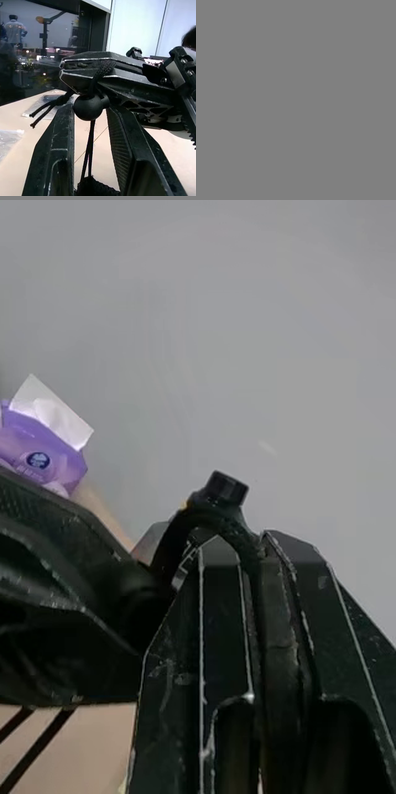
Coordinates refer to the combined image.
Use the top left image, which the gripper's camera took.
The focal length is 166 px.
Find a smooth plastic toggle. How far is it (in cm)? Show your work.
Position in the image: (89, 107)
Endpoints: (90, 98), (91, 120)
Apparent size = sqrt((91 - 90)**2 + (120 - 98)**2) = 22 px
Actual size ~ 1.2 cm
Distance = focal length * actual size / apparent size = 166 * 1.2 / 22 = 9.1 cm
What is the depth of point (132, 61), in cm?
10.4
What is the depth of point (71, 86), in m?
0.102
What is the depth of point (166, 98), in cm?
10.6
